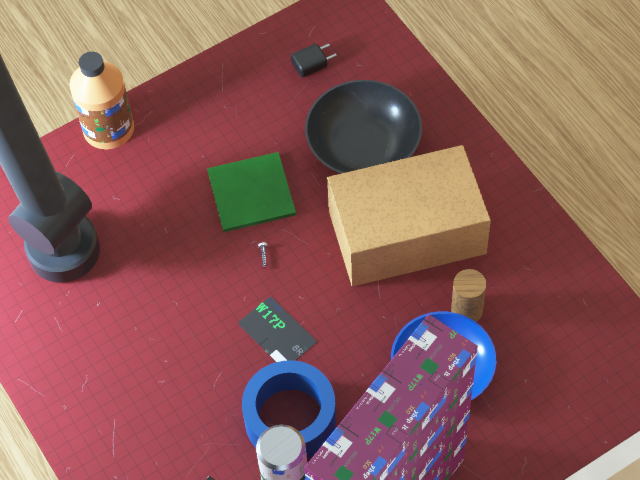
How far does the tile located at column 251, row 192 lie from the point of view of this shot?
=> The depth is 1.98 m.
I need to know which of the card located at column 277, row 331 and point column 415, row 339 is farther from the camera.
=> The card located at column 277, row 331 is further away.
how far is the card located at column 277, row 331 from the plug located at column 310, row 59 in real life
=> Best guess: 0.39 m.
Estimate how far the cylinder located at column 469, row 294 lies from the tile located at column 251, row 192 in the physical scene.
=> Looks like 0.33 m.
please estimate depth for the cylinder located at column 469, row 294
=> About 1.83 m from the camera.
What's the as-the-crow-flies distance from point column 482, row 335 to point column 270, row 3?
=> About 1.23 m.
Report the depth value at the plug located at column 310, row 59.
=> Somewhere near 2.06 m.
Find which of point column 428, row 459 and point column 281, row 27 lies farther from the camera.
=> It would be point column 281, row 27.
